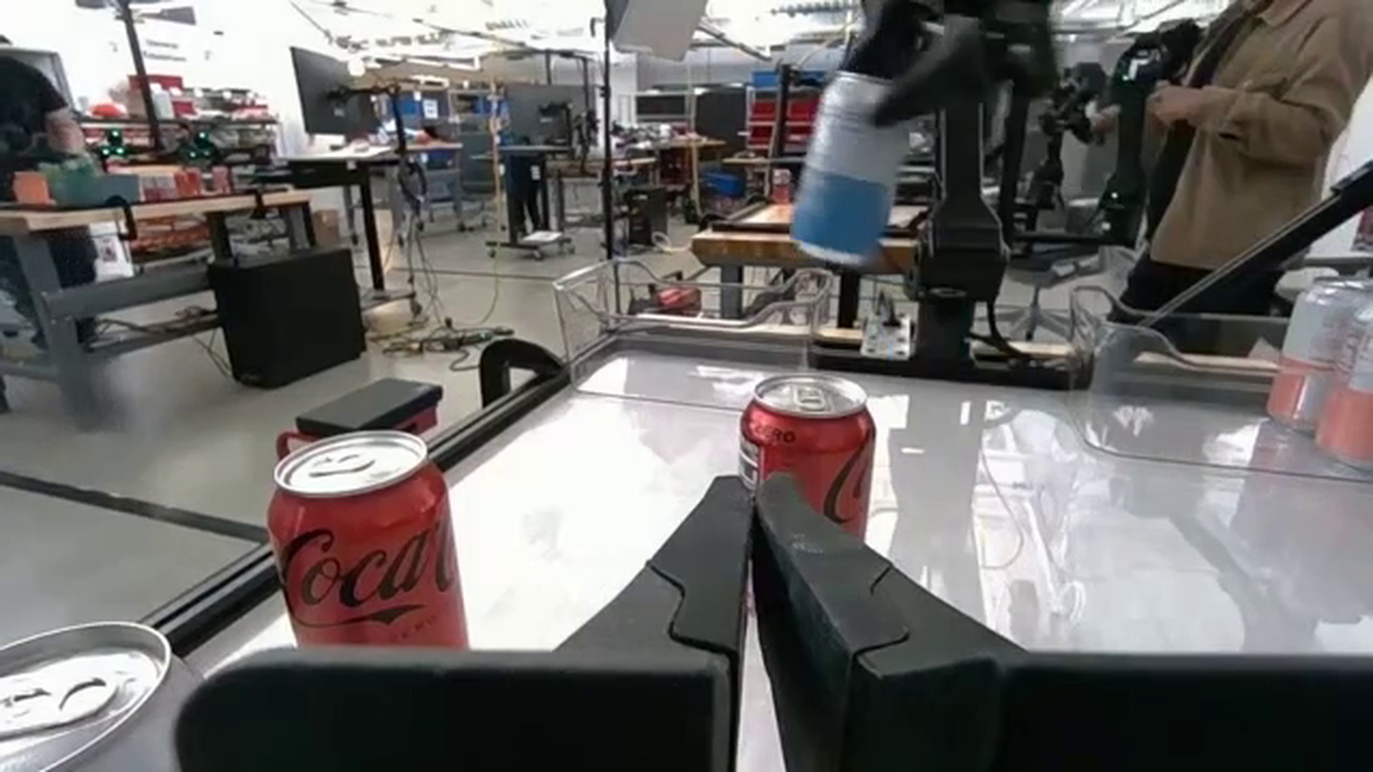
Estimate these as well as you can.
Which has fewer pixel columns between it and the image's right edge: the silver-blue can at (x=854, y=153) or the red can at (x=359, y=522)?
The silver-blue can

With a barrier placed midway between the silver-blue can at (x=854, y=153) and the red can at (x=359, y=522), which side of it in the image, right or left, would the arm reach to grab the silver-blue can at (x=854, y=153)?
Right

If objects in the photo were listed from top to bottom, which of the red can at (x=359, y=522) or the silver-blue can at (x=854, y=153) would come later?
The red can

Suppose you skip the silver-blue can at (x=854, y=153) except when it is farther from the camera than the red can at (x=359, y=522). Do you skip the silver-blue can at (x=854, y=153)?
No

Imagine walking toward the camera from a point far beyond both objects along its line of sight. Which would you reach second, the red can at (x=359, y=522) or the silver-blue can at (x=854, y=153)?
The red can

